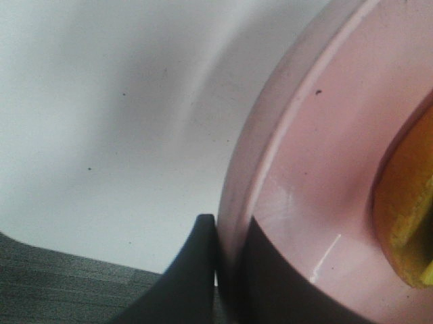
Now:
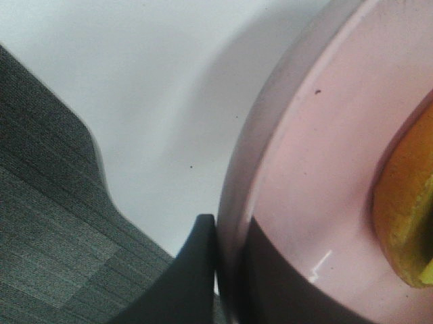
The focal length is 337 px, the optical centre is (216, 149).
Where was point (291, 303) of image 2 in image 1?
on the gripper
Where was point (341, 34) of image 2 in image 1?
moved
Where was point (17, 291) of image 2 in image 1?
[83, 278]
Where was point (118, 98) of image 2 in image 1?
out of view
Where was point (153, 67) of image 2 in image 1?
out of view
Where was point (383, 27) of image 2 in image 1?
moved
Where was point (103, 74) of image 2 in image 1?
out of view
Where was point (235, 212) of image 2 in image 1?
moved
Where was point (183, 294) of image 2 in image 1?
on the gripper
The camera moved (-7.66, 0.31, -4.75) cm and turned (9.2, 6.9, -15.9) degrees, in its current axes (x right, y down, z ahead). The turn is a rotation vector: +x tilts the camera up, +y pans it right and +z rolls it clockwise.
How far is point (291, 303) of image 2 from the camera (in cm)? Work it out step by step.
Match in image 1: it moves with the camera, so can't triangulate
Estimated depth: about 6.8 cm
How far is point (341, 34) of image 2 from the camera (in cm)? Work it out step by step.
Match in image 1: it moved, so can't triangulate
Estimated depth: about 7.8 cm
